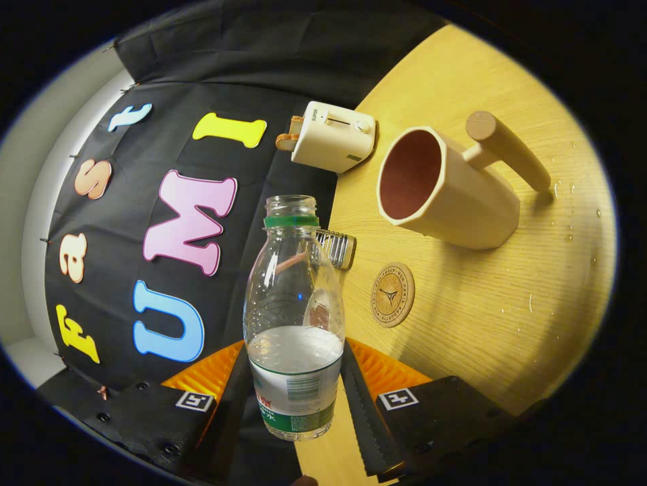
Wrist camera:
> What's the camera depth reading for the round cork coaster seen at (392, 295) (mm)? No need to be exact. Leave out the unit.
274
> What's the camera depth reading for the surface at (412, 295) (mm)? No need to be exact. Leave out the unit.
241
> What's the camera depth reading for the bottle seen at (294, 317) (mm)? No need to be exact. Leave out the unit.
101
